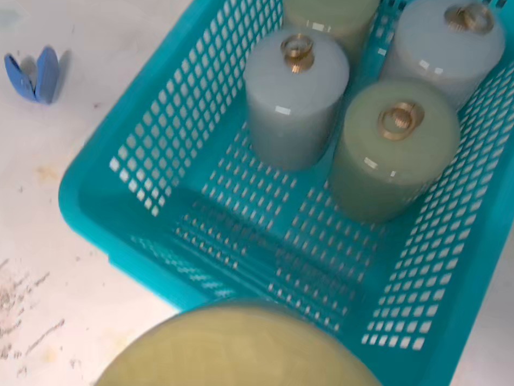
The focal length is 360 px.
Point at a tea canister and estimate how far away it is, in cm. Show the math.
Position in the image: (295, 73)
Opposite edges: (245, 83), (335, 111)
Apparent size = √((335 - 245)² + (111 - 83)²) = 94 px
Physical size ≈ 7.3 cm
Distance = focal length · physical size / apparent size = 360 · 7.3 / 94 = 28.0 cm
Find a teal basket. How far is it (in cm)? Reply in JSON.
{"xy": [217, 227], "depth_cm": 34.4}
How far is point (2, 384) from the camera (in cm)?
31.5
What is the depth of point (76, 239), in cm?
35.3
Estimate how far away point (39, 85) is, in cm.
39.4
